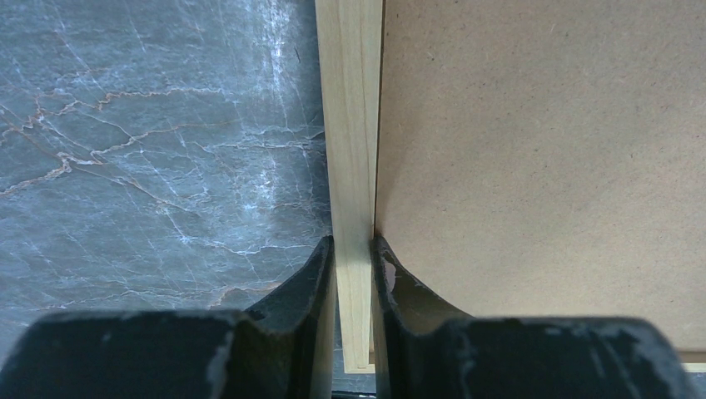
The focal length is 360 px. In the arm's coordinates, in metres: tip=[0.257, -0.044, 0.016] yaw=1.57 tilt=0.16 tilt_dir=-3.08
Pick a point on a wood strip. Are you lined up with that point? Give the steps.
Wood strip: pixel (349, 20)
Going straight down, the gripper lands at: (354, 243)
Offset right in the image ≈ 0.000 m
Offset up in the image ≈ 0.087 m
Image right, in the arm's axes = (cos(yaw), sin(yaw)) = (cos(1.57), sin(1.57)) = (0.001, 1.000)
Image up, in the arm's axes = (-sin(yaw), cos(yaw)) = (-1.000, 0.001)
Move = offset right × image right + offset up × image up = 0.000 × (0.001, 1.000) + 0.087 × (-1.000, 0.001) = (-0.087, 0.000) m
New position = tip + move = (0.257, -0.044) + (-0.087, 0.000) = (0.170, -0.044) m
Distance to move = √((-0.087)² + 0.000²) = 0.087 m
Lined up (within 0.02 m)? 0.087 ≥ 0.02, so no
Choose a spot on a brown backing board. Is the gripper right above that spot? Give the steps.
Brown backing board: pixel (540, 209)
Going straight down, the gripper lands at: (354, 243)
Offset right in the image ≈ 0.075 m
Offset up in the image ≈ 0.014 m
Image right, in the arm's axes = (cos(yaw), sin(yaw)) = (cos(1.57), sin(1.57)) = (0.001, 1.000)
Image up, in the arm's axes = (-sin(yaw), cos(yaw)) = (-1.000, 0.001)
Move = offset right × image right + offset up × image up = 0.075 × (0.001, 1.000) + 0.014 × (-1.000, 0.001) = (-0.014, 0.075) m
New position = tip + move = (0.257, -0.044) + (-0.014, 0.075) = (0.243, 0.031) m
Distance to move = √((-0.014)² + 0.075²) = 0.076 m
Lined up (within 0.02 m)? 0.076 ≥ 0.02, so no
